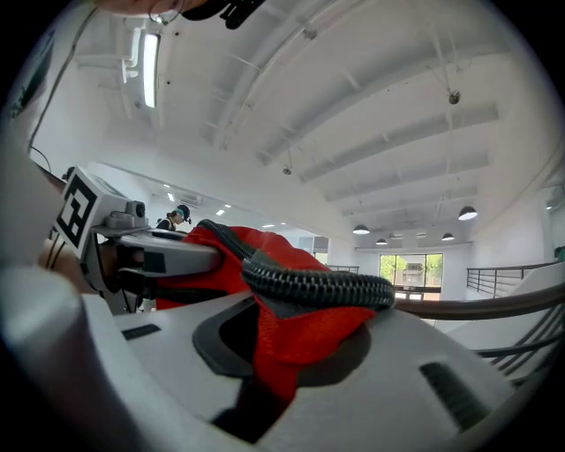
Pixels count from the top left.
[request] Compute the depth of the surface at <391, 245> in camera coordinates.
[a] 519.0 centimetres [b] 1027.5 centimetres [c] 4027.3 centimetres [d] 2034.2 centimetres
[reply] [a]
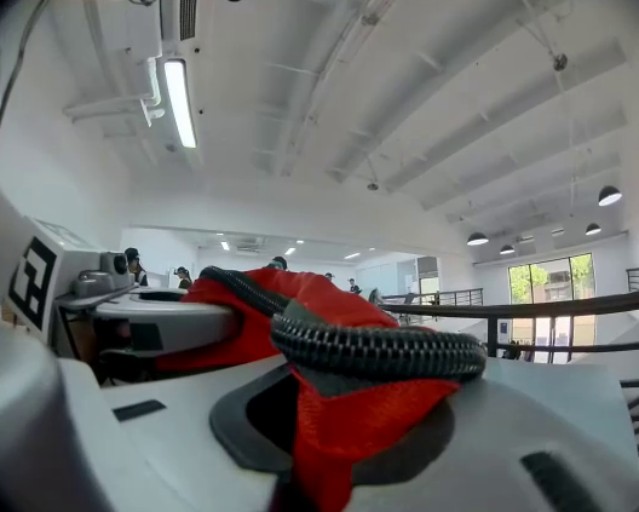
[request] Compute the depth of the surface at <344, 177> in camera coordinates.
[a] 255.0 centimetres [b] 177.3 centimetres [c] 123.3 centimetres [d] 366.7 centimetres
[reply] [d]
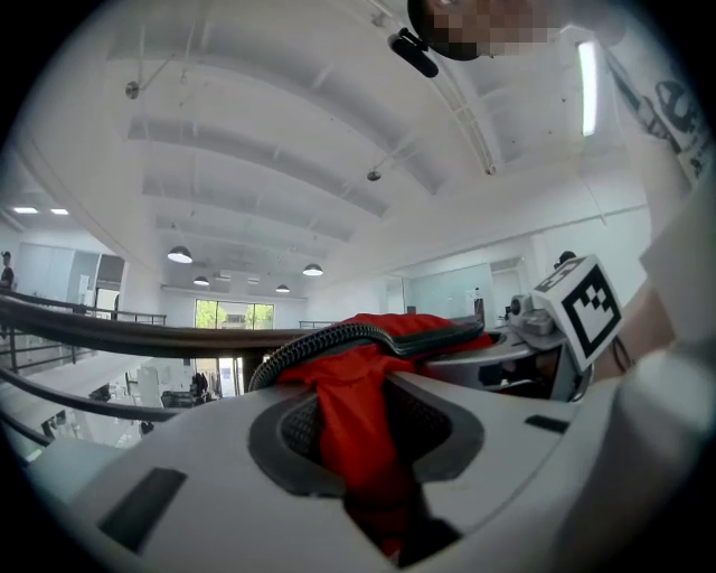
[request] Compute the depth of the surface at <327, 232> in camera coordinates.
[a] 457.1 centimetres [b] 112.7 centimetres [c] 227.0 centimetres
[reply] [a]
